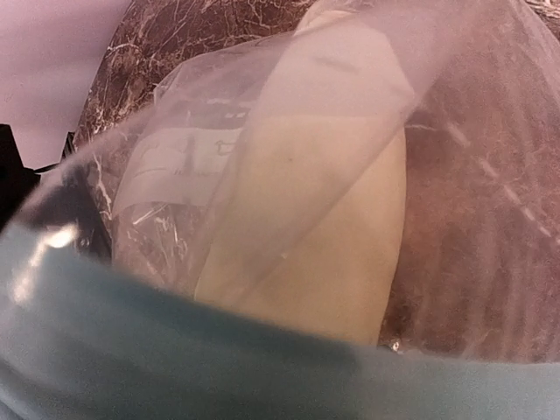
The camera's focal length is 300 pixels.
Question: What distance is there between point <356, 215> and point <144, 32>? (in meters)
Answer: 0.372 meters

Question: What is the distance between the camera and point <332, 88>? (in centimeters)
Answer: 15.6 centimeters

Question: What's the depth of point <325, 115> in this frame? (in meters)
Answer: 0.154 meters

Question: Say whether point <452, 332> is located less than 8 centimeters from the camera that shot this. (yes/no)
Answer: no

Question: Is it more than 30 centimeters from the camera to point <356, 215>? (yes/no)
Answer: no

